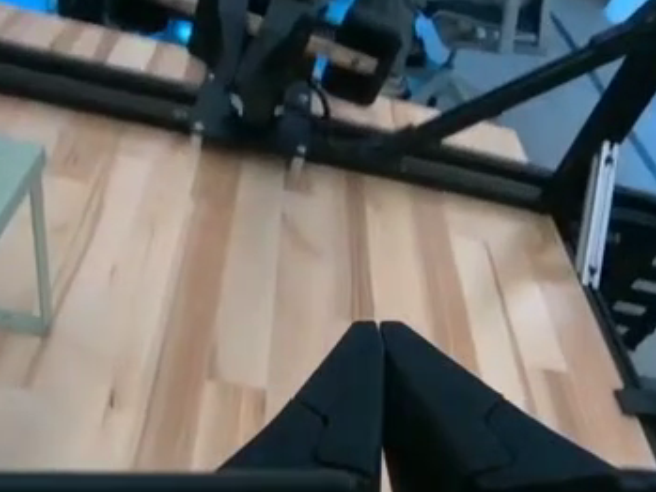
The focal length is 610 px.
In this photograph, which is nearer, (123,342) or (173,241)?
(123,342)

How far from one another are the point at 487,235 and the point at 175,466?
412 millimetres

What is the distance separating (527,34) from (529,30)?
0.018m

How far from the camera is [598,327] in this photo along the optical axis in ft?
1.945

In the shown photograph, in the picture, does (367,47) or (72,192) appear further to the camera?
(72,192)

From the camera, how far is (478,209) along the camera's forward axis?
68.8 centimetres

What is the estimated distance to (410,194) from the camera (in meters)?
0.674

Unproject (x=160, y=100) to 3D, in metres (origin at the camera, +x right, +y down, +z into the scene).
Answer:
(-0.180, -0.157, 0.654)

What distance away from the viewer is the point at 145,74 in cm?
67.2

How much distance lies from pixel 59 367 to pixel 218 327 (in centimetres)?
11.7

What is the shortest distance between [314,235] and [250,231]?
62 mm

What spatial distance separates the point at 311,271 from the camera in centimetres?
54.3

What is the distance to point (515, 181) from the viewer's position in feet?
2.395

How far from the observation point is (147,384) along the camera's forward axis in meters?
0.417

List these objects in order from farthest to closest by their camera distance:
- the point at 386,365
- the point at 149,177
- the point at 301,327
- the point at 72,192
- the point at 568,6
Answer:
1. the point at 568,6
2. the point at 149,177
3. the point at 72,192
4. the point at 301,327
5. the point at 386,365

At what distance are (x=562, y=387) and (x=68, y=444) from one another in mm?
390

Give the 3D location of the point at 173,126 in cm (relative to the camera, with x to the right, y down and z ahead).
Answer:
(-16.2, -12.5, 63.9)

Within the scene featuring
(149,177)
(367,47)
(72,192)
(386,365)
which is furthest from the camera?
(149,177)

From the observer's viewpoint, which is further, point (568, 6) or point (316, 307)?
point (568, 6)

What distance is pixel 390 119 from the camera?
0.761 meters

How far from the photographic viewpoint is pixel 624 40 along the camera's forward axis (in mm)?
575

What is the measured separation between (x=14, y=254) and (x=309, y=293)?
23.5 cm

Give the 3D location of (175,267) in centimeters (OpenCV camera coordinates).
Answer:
(-12.6, 1.8, 50.3)
